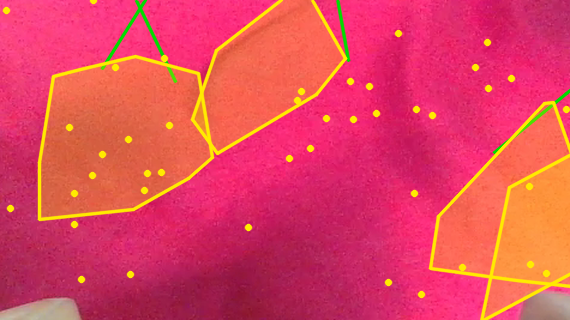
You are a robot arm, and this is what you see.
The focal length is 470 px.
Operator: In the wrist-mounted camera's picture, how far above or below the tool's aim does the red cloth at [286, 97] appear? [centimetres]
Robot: 1.0 up
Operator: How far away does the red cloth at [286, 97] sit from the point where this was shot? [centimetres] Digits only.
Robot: 17.9
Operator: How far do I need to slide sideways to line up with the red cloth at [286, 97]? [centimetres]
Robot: 0.4 left
